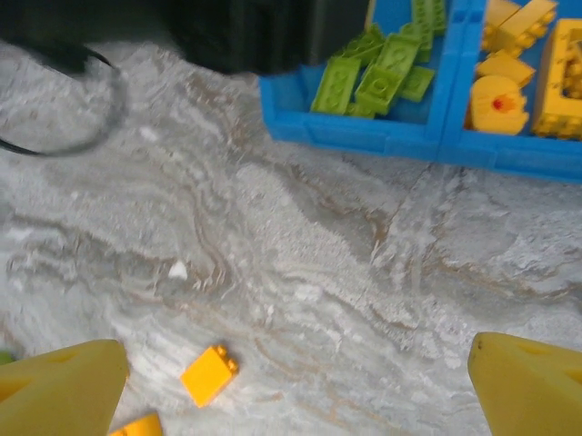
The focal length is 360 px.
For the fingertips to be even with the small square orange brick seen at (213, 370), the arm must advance 0.146 metres.
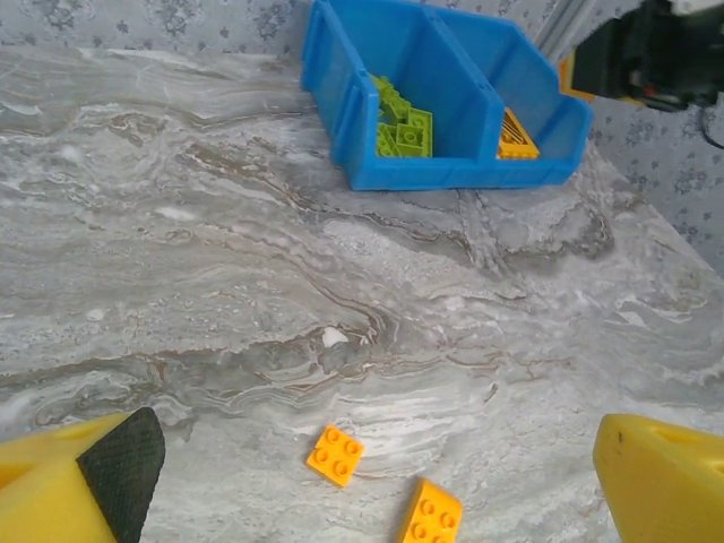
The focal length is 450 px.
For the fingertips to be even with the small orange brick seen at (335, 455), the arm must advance 0.155 metres.
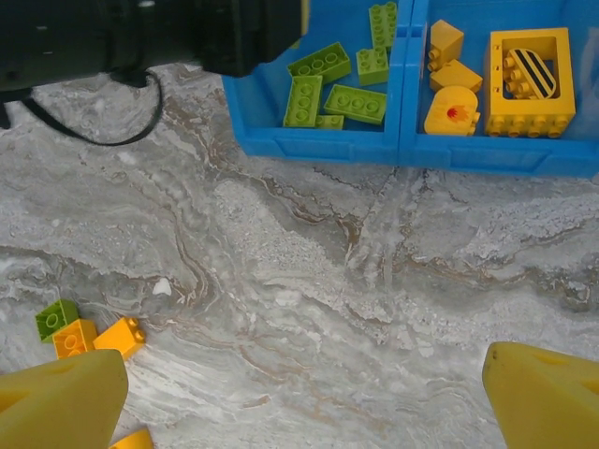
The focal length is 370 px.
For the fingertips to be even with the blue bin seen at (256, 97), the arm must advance 0.306 metres.
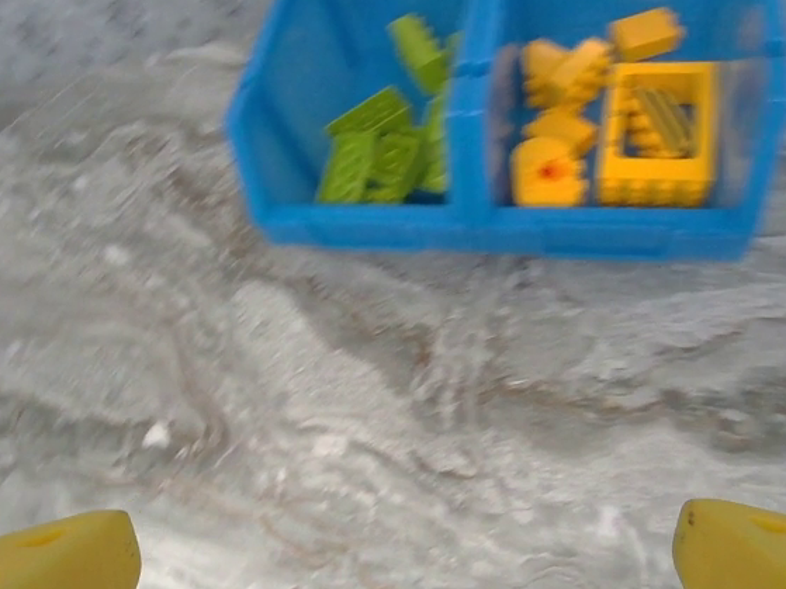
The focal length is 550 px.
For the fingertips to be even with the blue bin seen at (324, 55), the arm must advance 0.409 metres.
